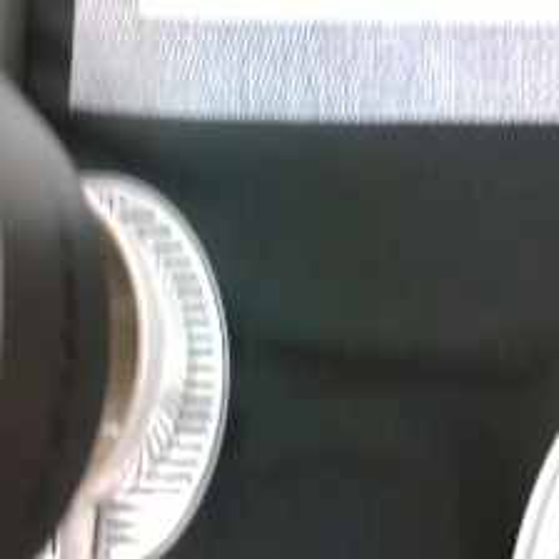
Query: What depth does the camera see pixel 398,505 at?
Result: 14.3 inches
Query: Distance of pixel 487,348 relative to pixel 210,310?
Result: 6.6 inches
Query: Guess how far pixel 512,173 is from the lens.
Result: 15.1 inches
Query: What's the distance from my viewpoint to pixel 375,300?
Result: 14.8 inches
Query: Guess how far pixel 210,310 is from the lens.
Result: 13.9 inches
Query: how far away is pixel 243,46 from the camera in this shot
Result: 15.5 inches
